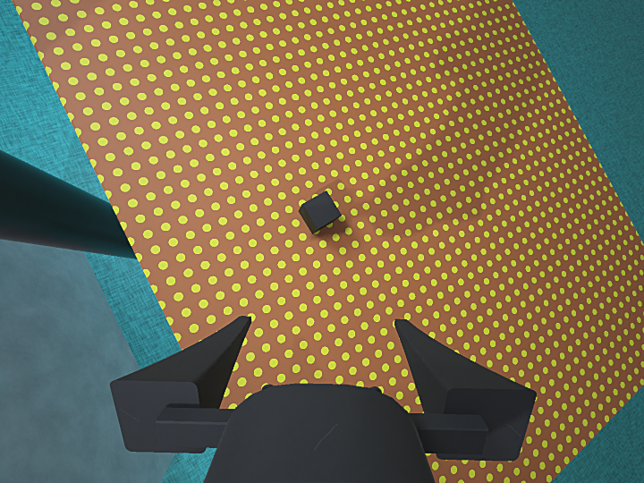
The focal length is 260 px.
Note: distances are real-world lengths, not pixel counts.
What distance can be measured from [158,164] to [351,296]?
0.699ft

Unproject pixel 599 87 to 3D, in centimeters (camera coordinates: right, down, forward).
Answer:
(152.2, -84.6, 142.1)

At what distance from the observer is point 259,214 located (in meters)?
0.243

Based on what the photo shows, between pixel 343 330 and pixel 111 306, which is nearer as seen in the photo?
pixel 343 330

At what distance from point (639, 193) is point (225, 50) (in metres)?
2.104

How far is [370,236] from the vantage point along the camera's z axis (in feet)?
0.867

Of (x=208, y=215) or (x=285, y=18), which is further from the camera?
(x=285, y=18)

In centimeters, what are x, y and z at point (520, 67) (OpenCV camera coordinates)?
(26.3, -23.1, 34.4)

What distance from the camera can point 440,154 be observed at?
0.297 m

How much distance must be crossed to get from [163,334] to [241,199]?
77.6 cm

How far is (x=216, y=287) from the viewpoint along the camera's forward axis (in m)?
0.226

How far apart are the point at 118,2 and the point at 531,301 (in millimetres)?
522

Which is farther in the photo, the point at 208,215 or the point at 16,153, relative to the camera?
the point at 16,153

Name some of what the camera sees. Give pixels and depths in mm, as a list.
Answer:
- cube (319, 212): 228 mm

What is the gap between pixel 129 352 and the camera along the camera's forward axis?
76.7 cm

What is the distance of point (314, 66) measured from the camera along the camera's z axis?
27.7cm

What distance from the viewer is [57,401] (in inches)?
19.40

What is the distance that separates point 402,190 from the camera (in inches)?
11.02
